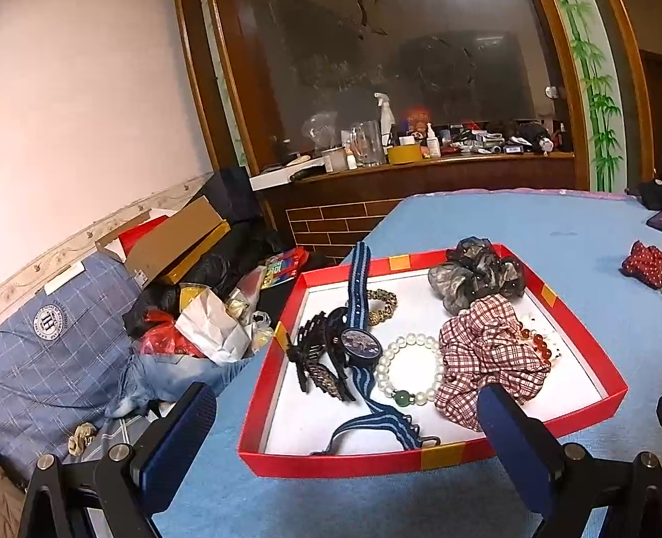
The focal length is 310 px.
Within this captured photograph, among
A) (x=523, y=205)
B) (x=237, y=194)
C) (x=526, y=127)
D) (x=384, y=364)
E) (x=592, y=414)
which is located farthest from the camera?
(x=237, y=194)

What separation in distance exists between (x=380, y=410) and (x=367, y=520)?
0.245 ft

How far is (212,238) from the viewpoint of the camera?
1.041 metres

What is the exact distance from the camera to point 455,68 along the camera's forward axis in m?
0.826

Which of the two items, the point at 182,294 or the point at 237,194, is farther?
the point at 237,194

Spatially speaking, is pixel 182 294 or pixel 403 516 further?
pixel 182 294

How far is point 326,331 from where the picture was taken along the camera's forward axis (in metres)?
0.250

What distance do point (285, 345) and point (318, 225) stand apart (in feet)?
3.101

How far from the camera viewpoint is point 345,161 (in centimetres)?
101.1

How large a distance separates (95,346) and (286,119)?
1.204 metres

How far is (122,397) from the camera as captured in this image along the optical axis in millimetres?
743

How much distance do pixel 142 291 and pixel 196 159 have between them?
909 millimetres

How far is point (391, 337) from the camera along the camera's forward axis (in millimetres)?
277

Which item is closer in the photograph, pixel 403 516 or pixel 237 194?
pixel 403 516

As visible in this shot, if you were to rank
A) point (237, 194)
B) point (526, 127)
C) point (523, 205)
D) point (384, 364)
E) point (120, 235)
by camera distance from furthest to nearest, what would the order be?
point (237, 194) → point (120, 235) → point (526, 127) → point (523, 205) → point (384, 364)

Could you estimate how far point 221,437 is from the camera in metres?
0.219

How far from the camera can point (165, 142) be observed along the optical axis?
1365 mm

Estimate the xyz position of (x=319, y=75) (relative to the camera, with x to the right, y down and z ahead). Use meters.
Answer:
(-0.055, -0.794, 1.087)

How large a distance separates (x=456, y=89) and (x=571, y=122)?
403 mm

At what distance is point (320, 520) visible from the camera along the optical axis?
0.458 feet

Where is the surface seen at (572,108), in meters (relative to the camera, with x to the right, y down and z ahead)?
(0.673, -0.484, 0.594)

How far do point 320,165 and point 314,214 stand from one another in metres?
0.199

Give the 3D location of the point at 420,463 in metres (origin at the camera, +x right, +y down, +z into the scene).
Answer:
(0.051, 0.113, 0.149)
